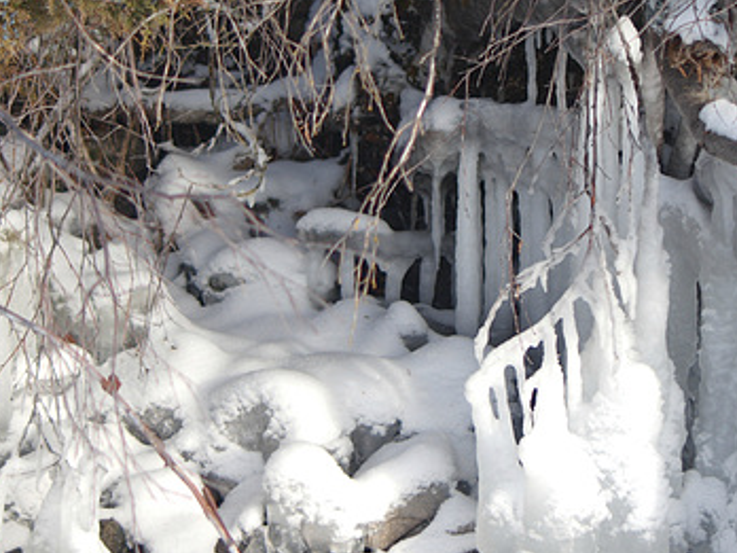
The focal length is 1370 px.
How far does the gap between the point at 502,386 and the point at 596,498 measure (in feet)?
2.52

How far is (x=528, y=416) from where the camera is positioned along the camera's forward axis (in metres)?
7.29

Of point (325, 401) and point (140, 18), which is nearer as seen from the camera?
point (140, 18)

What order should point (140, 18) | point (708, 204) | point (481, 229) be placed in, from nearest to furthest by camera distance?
1. point (140, 18)
2. point (708, 204)
3. point (481, 229)

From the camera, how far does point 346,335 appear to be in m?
9.31

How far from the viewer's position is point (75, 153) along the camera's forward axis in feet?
20.4

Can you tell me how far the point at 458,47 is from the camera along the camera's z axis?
9045 millimetres

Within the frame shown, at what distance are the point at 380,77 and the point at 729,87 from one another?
314cm

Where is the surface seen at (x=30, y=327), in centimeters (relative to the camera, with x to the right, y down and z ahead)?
(-125, 19, 516)

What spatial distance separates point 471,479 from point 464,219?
167 centimetres

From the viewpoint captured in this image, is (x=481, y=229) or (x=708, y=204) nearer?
(x=708, y=204)

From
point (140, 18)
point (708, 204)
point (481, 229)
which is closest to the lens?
point (140, 18)

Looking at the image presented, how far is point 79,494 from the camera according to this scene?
7.21m

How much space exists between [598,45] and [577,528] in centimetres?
257

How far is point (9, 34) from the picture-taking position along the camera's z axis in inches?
248

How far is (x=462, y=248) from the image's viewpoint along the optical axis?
29.3ft

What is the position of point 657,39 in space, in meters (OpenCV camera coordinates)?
(1.43, -1.17, 6.69)

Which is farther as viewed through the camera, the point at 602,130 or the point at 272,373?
the point at 272,373

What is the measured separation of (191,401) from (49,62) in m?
2.64

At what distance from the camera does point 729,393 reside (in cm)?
743

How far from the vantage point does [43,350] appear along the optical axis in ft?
18.2

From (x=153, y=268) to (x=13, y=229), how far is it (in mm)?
2392

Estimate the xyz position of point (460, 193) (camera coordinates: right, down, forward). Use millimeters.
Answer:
(586, -525, 8678)
